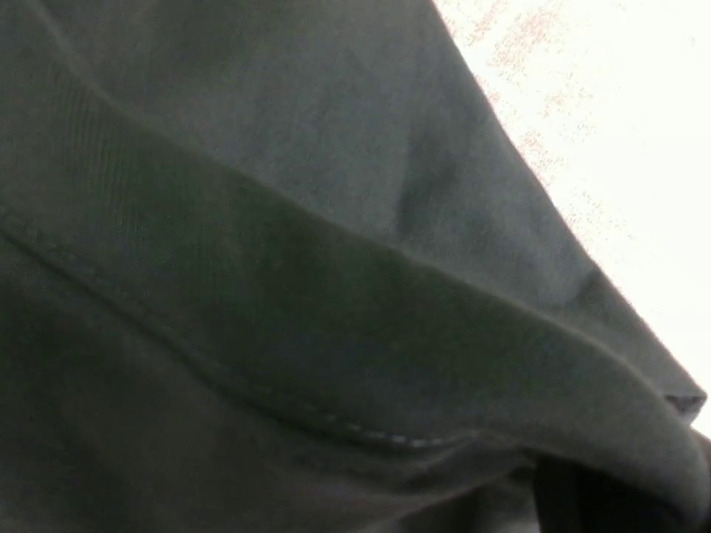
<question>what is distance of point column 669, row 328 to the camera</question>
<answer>roughly 221 millimetres</answer>
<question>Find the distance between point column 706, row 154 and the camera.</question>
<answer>roughly 224 millimetres</answer>
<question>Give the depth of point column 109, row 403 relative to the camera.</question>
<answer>roughly 162 millimetres</answer>
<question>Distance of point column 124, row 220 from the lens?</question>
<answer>roughly 158 millimetres</answer>
